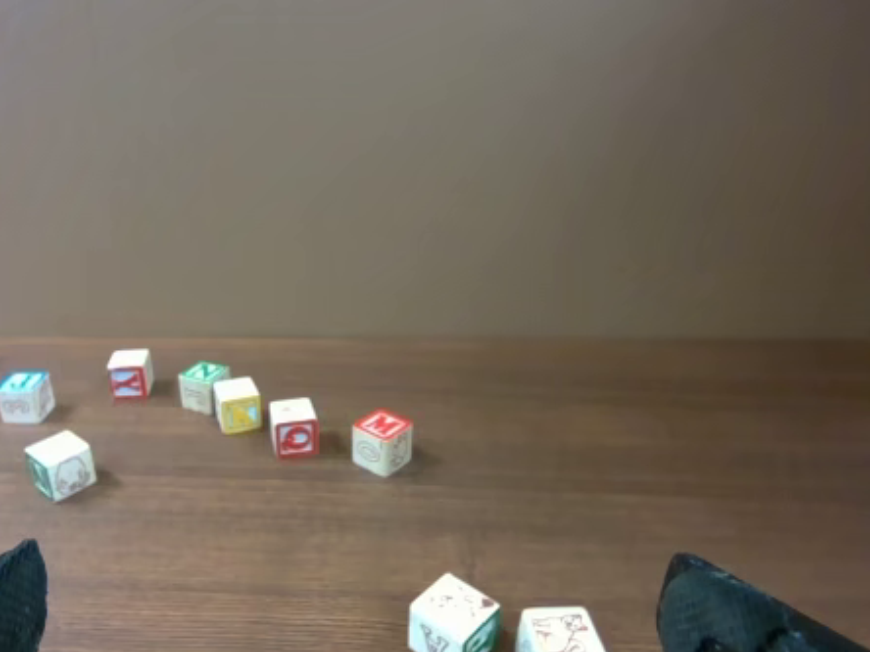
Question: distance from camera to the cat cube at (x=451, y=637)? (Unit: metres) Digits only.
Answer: 0.281

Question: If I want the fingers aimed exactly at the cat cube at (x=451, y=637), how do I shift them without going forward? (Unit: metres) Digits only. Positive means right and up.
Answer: +0.043, -0.161

